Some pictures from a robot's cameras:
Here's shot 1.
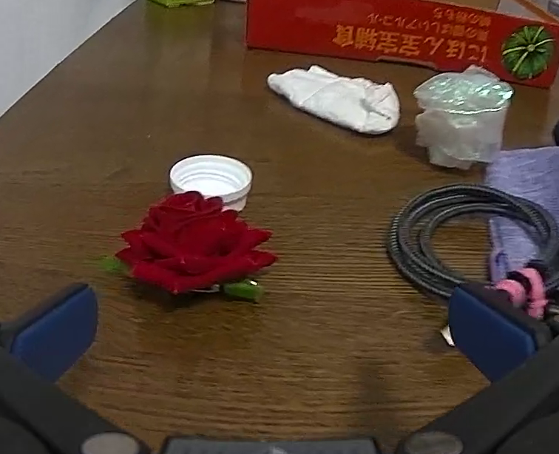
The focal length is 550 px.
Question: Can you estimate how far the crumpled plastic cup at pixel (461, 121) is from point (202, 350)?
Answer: 8.1 inches

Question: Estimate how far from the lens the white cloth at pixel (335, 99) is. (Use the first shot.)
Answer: 15.4 inches

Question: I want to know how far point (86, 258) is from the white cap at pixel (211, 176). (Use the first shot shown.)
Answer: 3.0 inches

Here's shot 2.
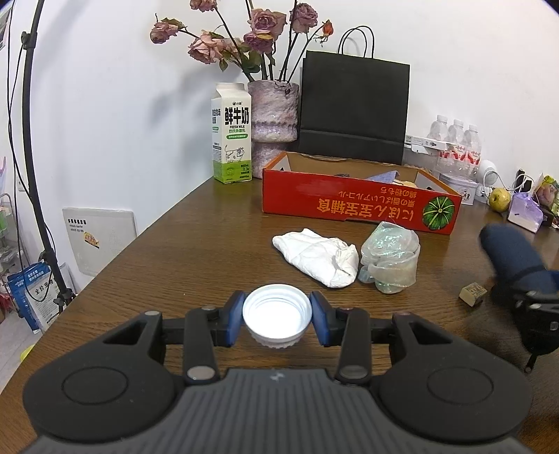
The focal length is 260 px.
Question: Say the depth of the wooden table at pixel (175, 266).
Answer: 10.6 inches

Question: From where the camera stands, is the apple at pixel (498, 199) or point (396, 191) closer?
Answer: point (396, 191)

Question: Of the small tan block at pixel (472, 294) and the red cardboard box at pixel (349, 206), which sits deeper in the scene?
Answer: the red cardboard box

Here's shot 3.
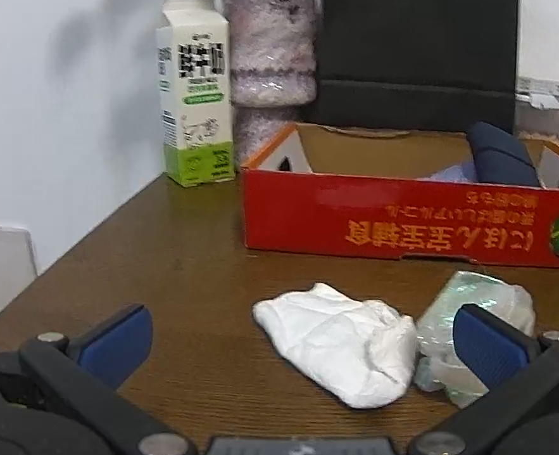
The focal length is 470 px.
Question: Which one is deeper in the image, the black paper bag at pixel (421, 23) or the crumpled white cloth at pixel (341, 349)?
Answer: the black paper bag

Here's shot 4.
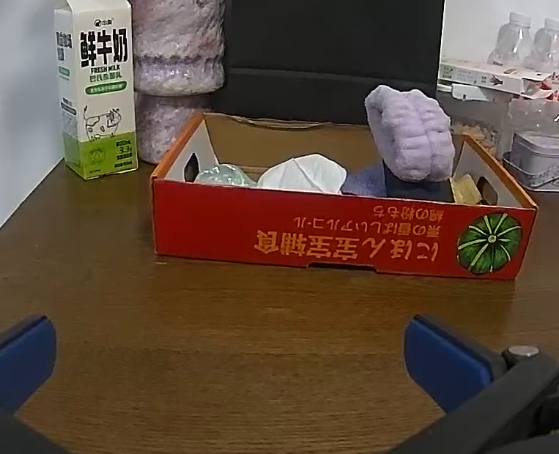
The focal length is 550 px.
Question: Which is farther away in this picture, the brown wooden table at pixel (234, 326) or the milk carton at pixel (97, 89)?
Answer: the milk carton

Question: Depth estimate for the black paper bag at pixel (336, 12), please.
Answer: 23.7 inches

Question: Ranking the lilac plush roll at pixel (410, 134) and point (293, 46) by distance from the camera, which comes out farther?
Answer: point (293, 46)

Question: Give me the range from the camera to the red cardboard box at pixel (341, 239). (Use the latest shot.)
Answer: 17.7 inches

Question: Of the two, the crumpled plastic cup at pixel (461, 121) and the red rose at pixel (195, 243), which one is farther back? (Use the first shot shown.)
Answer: the crumpled plastic cup

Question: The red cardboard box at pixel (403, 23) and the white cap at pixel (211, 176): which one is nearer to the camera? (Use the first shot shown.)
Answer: the white cap

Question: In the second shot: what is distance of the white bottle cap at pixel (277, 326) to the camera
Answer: 5.1 inches

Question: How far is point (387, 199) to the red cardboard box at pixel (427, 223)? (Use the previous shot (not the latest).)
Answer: 1.5 inches

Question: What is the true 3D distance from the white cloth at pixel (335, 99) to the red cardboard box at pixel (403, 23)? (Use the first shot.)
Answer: 6.3 inches

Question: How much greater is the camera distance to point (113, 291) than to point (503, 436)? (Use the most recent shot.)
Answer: 13.2 inches

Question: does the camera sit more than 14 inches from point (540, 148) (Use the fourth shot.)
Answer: yes

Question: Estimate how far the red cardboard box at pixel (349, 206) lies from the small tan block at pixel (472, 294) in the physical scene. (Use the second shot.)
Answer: 8.8 inches

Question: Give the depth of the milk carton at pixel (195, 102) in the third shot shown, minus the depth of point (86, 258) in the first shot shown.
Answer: 12.1 inches

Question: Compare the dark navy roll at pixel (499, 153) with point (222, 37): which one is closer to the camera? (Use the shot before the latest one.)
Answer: the dark navy roll at pixel (499, 153)

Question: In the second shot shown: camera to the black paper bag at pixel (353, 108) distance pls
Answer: 21.2 inches

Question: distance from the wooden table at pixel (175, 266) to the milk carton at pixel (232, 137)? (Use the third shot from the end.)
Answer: 14.5 inches

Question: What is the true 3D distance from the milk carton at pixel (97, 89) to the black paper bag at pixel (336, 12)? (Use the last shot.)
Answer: 11.5 inches

